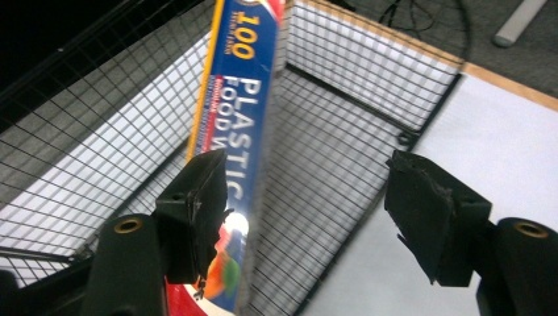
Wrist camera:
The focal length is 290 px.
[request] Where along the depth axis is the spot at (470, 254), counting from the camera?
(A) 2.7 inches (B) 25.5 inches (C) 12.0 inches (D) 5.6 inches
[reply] (A)
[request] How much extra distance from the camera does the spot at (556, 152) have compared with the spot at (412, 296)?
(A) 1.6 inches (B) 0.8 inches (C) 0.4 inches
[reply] (A)
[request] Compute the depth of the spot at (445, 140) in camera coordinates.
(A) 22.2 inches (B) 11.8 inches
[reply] (B)
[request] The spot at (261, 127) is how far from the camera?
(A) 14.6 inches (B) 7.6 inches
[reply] (B)
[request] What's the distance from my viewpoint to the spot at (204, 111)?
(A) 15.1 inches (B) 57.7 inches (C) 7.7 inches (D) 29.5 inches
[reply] (C)
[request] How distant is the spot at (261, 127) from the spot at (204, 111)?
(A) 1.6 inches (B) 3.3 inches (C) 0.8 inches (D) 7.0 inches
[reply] (A)
